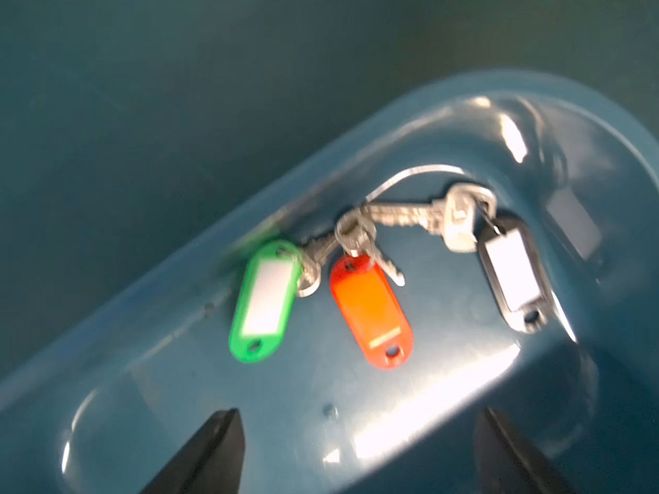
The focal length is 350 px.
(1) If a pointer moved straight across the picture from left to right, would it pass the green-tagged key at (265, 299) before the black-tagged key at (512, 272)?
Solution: yes
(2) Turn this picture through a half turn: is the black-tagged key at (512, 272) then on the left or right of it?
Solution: left
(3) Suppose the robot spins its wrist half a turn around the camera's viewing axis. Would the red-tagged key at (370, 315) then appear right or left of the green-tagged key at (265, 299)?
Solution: left
